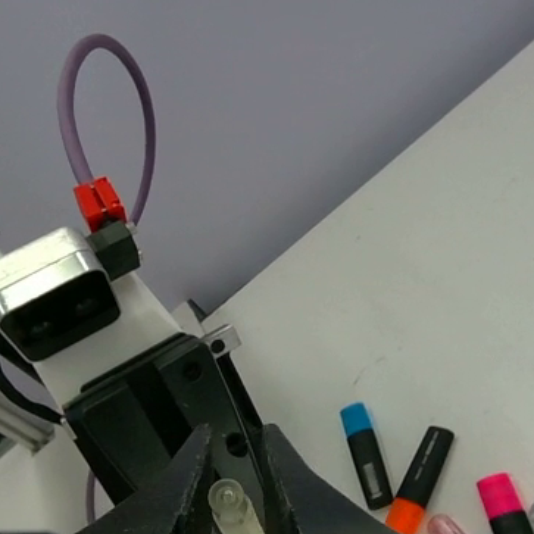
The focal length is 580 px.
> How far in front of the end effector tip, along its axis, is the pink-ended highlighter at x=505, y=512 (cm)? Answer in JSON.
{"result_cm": 10.0}
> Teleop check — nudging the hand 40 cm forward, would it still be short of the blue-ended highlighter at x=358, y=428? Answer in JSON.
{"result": false}
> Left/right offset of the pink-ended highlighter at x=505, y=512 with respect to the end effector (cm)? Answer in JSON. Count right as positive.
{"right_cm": 19.4}
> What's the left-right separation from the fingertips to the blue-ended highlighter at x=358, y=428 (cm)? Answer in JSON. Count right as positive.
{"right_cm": 10.8}
